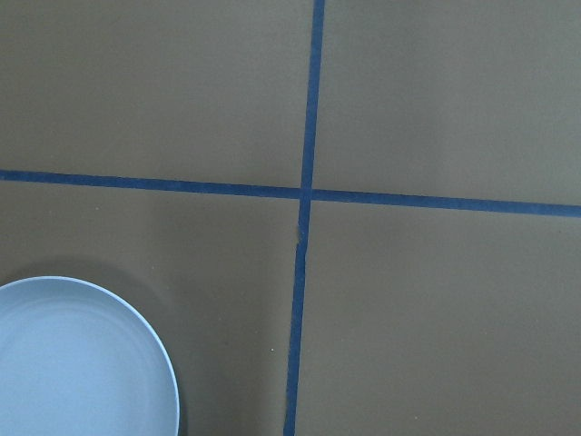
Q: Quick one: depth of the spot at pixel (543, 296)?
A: The depth is 37.2 cm.
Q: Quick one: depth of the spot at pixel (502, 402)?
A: The depth is 36.9 cm.
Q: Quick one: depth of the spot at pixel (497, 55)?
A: The depth is 38.6 cm.
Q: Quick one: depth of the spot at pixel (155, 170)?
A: The depth is 39.6 cm.
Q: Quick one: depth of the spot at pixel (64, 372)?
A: The depth is 38.5 cm.
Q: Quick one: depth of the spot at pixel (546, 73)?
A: The depth is 38.3 cm.
